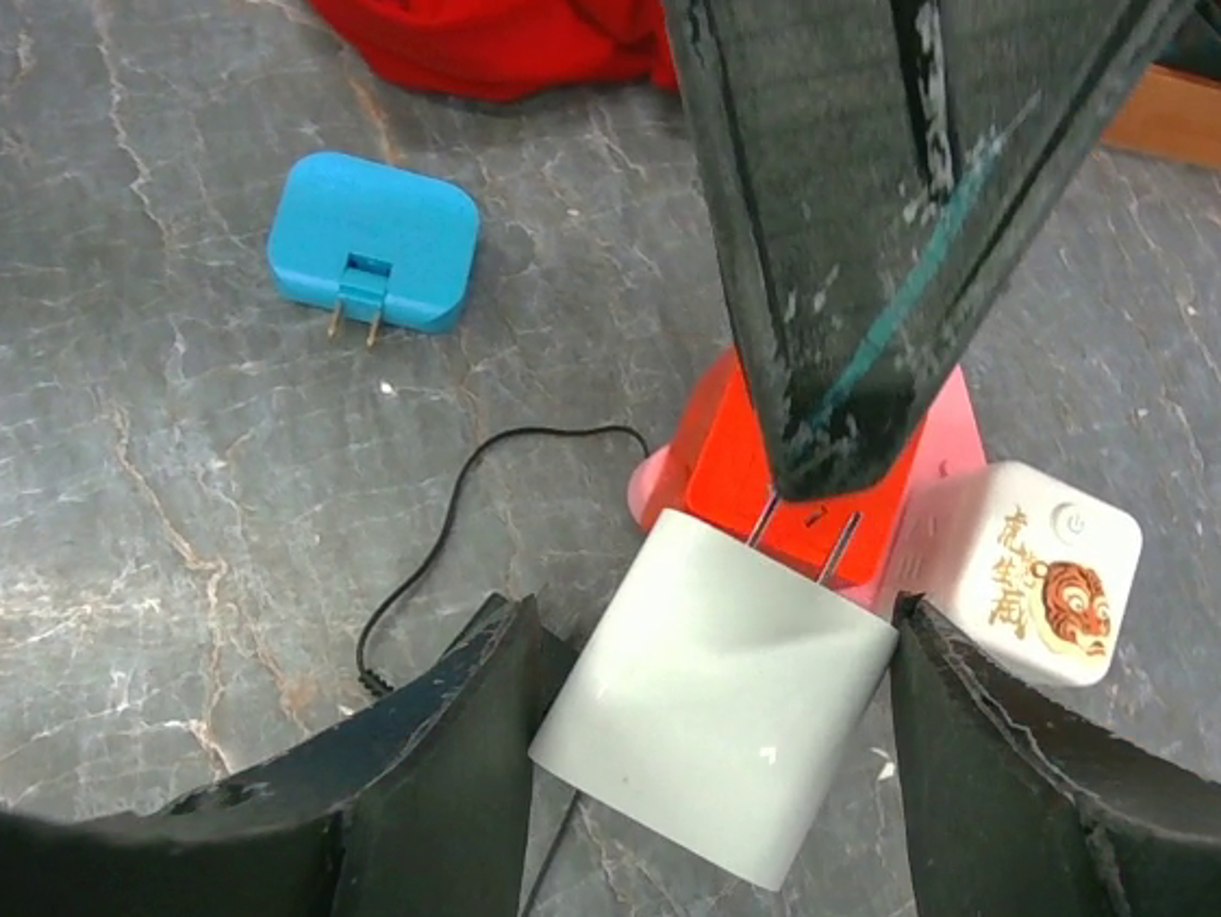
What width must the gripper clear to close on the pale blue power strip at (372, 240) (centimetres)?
roughly 6.5 centimetres
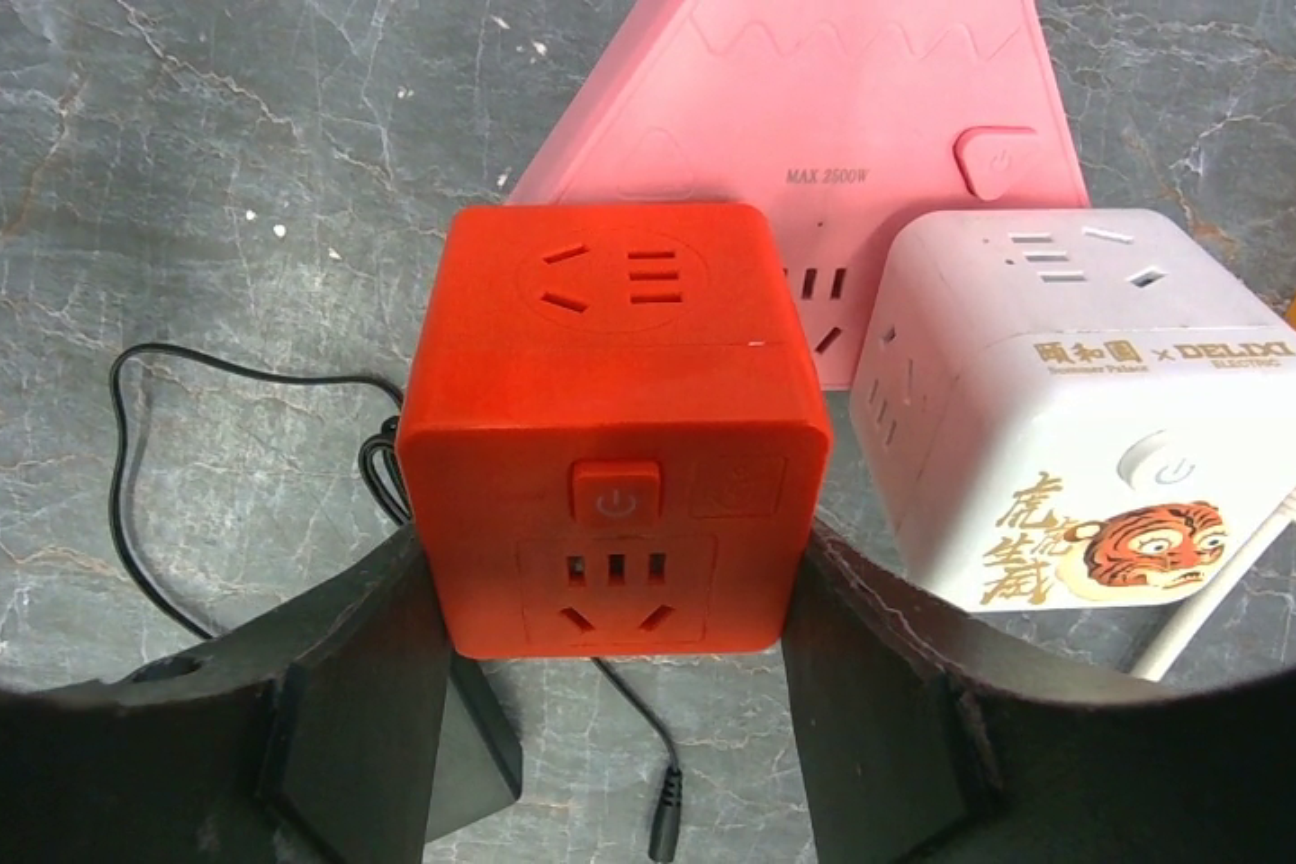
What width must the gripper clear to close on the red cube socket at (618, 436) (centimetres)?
roughly 5.4 centimetres
